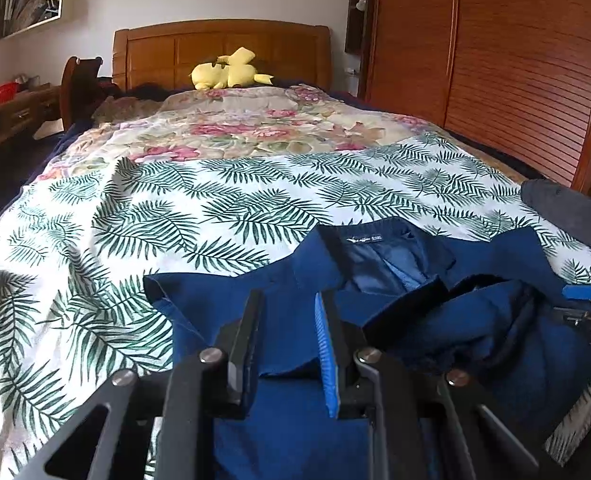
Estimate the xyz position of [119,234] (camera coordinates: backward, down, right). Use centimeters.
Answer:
(-37.7, -0.5, -26.1)

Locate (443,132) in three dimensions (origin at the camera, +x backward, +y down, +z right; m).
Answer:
(-0.853, -0.362, 0.506)

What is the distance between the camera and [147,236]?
0.379 metres

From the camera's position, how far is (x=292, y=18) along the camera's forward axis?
1.597m

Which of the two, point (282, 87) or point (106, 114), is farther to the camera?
point (282, 87)

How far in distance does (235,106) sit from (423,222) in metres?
1.182

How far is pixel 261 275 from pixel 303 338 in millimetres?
119

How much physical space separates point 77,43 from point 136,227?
75.05 inches

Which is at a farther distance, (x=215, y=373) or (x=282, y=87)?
(x=282, y=87)

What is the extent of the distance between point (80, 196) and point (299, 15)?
1.920 m

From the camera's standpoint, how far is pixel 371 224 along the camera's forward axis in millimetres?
402

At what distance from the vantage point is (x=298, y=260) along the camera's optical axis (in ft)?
1.101

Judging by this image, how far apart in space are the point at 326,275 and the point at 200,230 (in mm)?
204

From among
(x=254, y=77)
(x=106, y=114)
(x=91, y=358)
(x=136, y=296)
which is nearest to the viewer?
(x=91, y=358)

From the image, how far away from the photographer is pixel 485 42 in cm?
74.3

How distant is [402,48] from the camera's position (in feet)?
3.996

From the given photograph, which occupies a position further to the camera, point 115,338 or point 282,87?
point 282,87

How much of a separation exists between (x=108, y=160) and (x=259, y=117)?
0.687 m

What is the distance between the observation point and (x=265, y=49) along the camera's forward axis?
1595mm

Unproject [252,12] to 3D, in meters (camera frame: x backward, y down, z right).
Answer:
(-1.495, -1.519, -0.288)

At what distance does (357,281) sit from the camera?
0.318 meters

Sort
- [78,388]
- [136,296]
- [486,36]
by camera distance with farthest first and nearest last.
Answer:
[486,36], [136,296], [78,388]

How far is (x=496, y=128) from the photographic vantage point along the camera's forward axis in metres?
0.837
